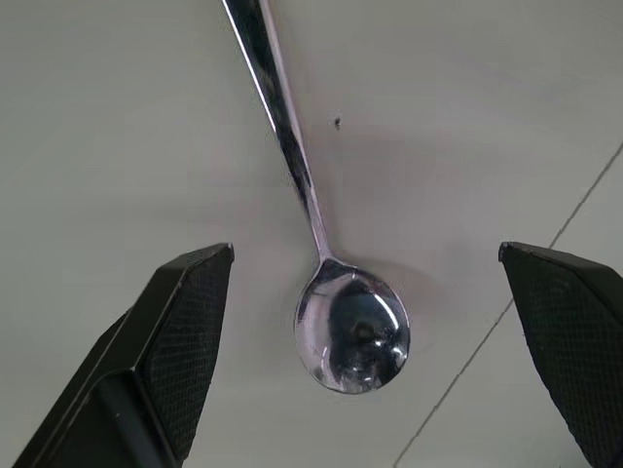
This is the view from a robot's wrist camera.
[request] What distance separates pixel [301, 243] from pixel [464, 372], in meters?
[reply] 0.121 m.
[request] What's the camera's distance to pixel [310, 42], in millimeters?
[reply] 105 mm.
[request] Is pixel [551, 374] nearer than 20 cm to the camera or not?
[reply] Yes.
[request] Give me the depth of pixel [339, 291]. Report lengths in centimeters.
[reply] 13.9 cm.
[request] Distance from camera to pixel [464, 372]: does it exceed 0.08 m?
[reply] Yes.
